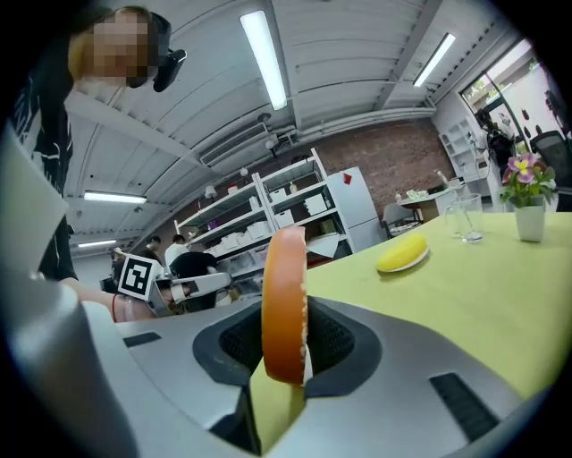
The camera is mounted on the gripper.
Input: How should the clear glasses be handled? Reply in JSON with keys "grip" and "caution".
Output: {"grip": "gentle, around the sides", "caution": "may be fragile, so avoid squeezing or knocking them over"}
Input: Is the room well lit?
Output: Yes, the room is brightly lit, with several long lights on the ceiling.
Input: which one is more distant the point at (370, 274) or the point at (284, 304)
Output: point at (370, 274)
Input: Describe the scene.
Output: A gripper holds an orange-brown, rounded object above a yellow-green tabletop, with a yellow item, clear glasses and a potted flower further along. Behind the table are white shelves, a brick wall and a white cabinet or fridge. A person leans in at the upper left, and other people are in the background.
